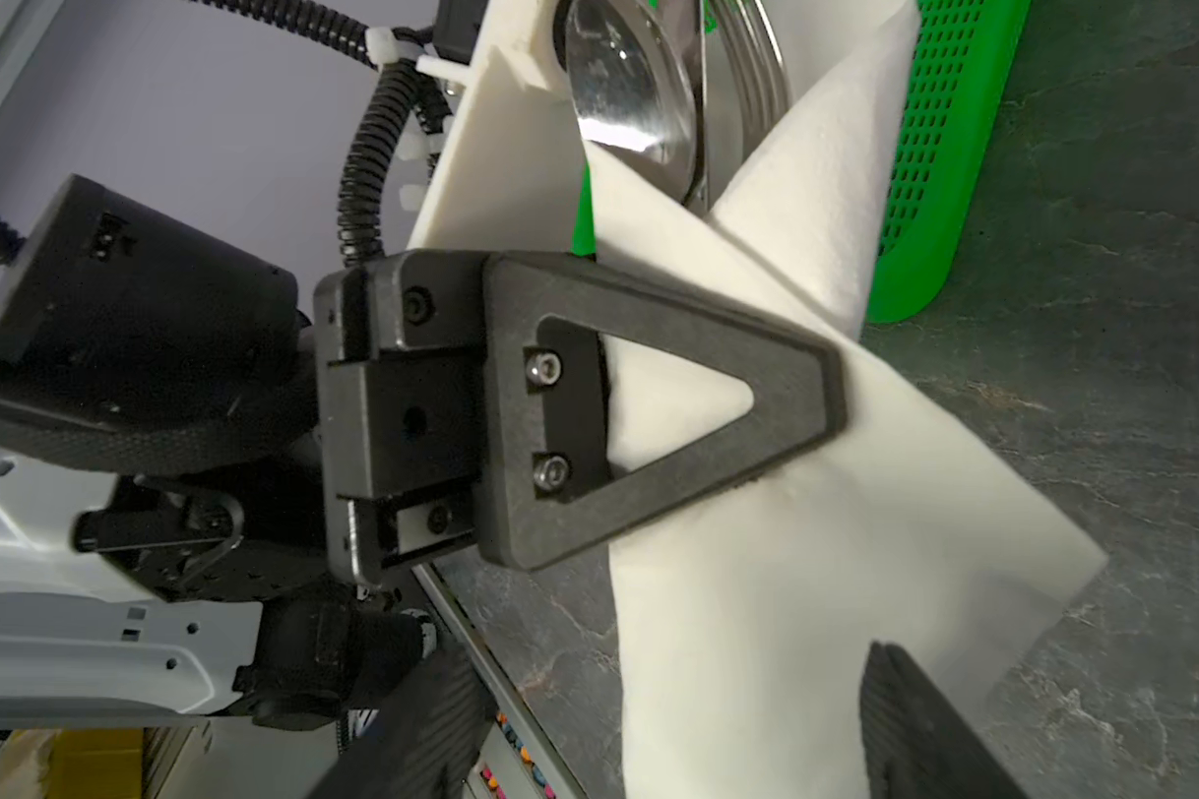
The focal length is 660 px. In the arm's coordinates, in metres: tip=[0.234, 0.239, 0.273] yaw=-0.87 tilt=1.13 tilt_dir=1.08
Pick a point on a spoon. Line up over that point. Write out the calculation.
Spoon: pixel (630, 83)
Where the gripper would land: (813, 693)
Error right in the picture ≈ -0.001 m
Error up in the picture ≈ 0.108 m
Picture right, in the arm's axes = (cos(yaw), sin(yaw)) = (cos(-0.87), sin(-0.87)) = (0.645, -0.764)
Picture up, in the arm's axes = (-sin(yaw), cos(yaw)) = (0.764, 0.645)
Move = error right × picture right + error up × picture up = -0.001 × (0.645, -0.764) + 0.108 × (0.764, 0.645) = (0.082, 0.070) m
Target = tip + move = (0.234, 0.239) + (0.082, 0.070) = (0.316, 0.309) m
Distance to move = √(0.082² + 0.070²) = 0.108 m
Lined up before moving (within 0.02 m)? 0.108 ≥ 0.02, so no
